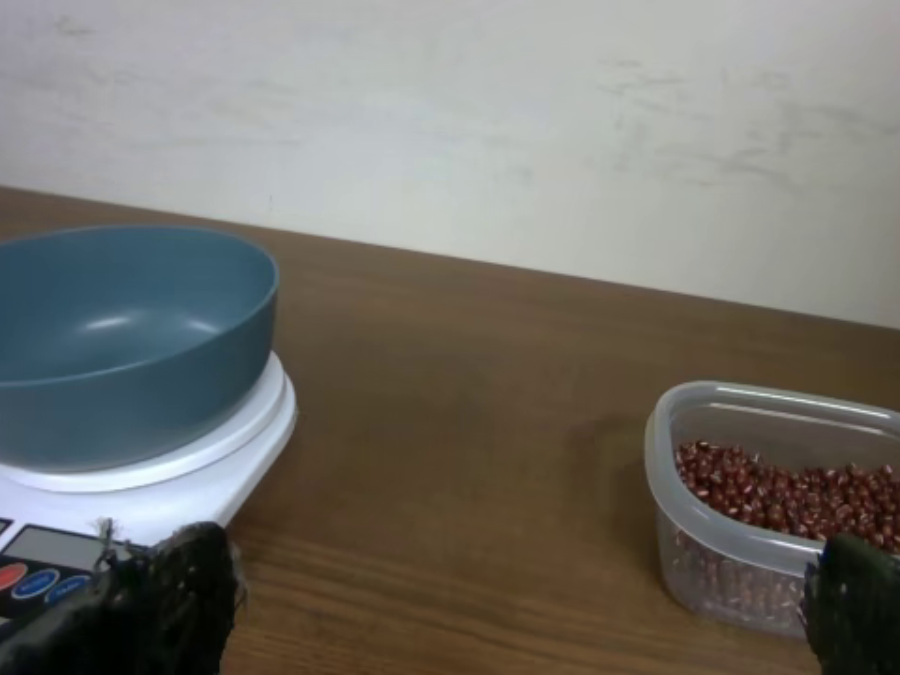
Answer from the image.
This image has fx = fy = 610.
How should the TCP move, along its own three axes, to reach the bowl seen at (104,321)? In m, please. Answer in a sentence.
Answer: Move 0.254 m to the left, 0.069 m down and 0.255 m forward.
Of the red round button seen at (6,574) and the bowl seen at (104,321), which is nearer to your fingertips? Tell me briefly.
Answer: closer: the red round button
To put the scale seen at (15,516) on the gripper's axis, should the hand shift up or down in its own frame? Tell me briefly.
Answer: Go down.
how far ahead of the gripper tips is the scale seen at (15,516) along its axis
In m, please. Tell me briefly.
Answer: That'd be 0.138 m.
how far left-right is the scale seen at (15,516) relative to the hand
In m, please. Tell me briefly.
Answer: Estimate: 0.230 m to the left.
